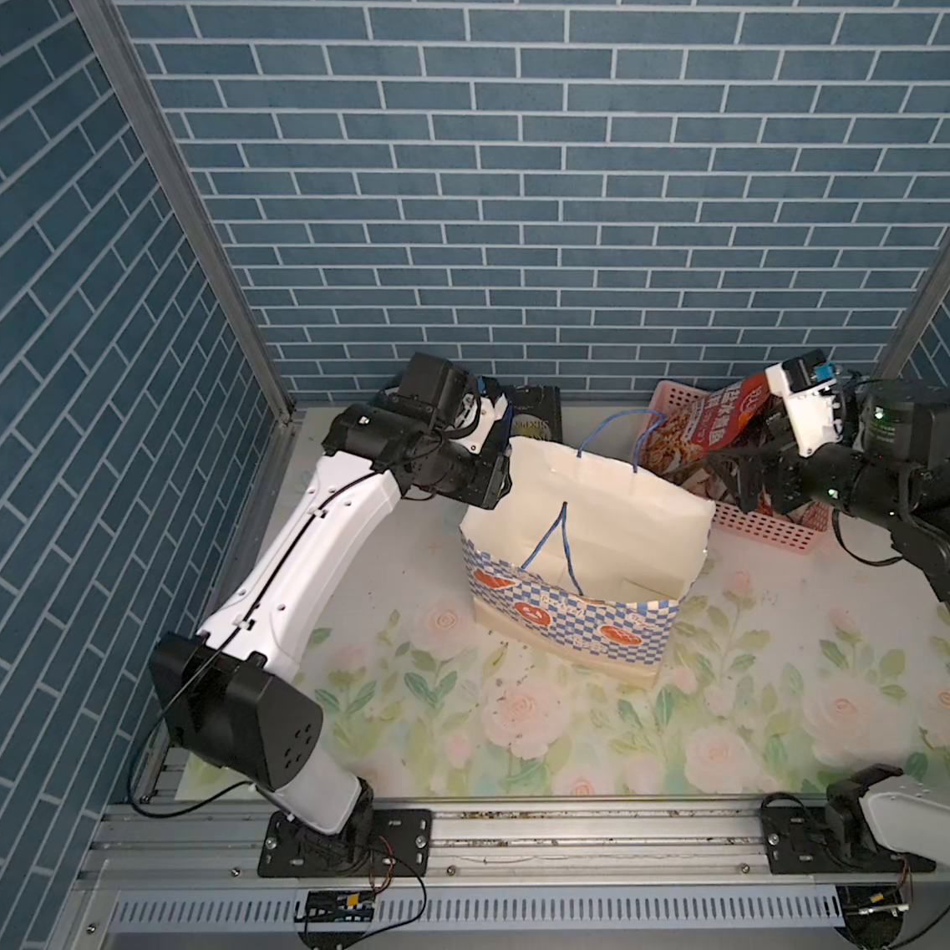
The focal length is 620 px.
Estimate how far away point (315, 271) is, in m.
1.045
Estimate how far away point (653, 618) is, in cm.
69.0
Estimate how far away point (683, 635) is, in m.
0.933
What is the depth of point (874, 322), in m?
1.129
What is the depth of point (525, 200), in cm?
94.8
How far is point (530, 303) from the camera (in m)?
1.096
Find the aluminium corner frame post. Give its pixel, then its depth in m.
(191, 192), 0.920 m
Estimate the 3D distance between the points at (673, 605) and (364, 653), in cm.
49.1
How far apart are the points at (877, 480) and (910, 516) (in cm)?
6.1
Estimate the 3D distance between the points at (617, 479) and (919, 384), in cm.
37.6
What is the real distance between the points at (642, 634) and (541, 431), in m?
0.533
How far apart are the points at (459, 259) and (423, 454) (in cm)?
57.2
